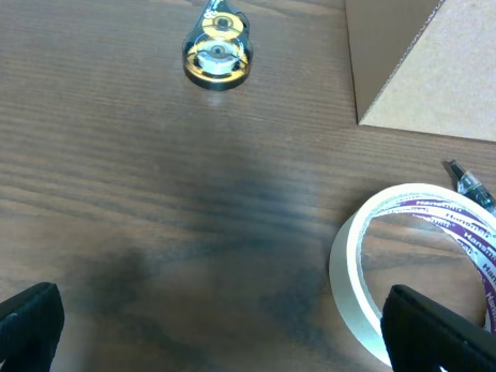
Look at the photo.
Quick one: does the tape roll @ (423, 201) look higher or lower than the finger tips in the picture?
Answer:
higher
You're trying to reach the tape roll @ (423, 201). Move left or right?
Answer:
right
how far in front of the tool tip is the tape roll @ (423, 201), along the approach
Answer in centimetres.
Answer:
8.8
